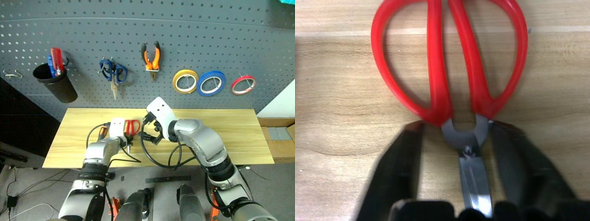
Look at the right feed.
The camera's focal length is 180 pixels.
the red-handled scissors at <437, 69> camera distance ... 109mm
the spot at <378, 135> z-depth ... 109mm
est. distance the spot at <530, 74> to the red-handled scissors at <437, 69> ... 58mm
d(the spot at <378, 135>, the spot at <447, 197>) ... 54mm
